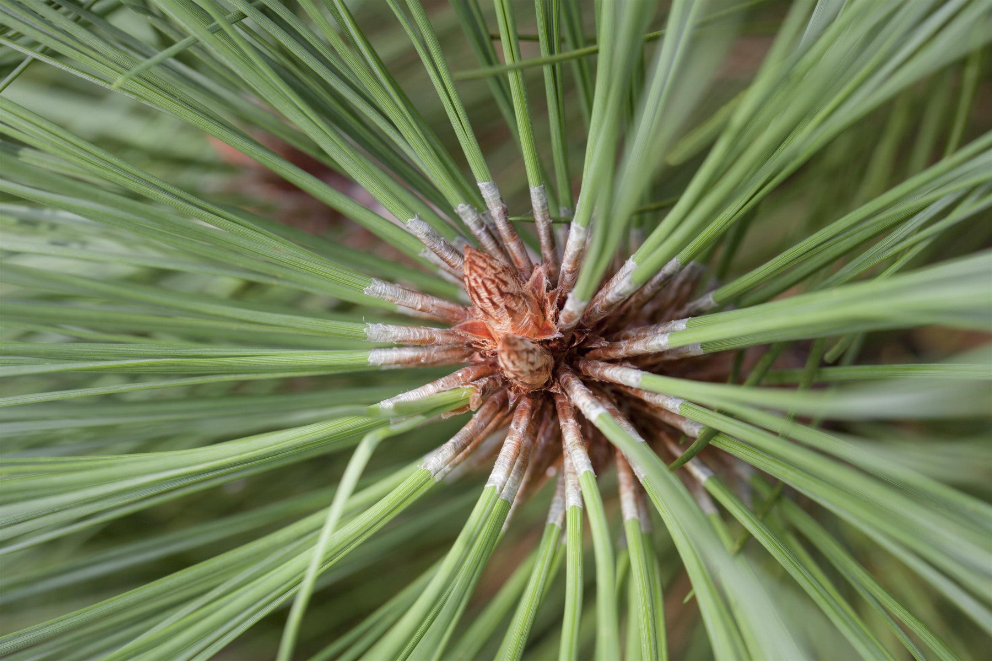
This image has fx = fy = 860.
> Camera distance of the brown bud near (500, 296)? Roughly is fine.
around 90 millimetres
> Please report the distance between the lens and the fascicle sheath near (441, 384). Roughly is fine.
around 95 millimetres
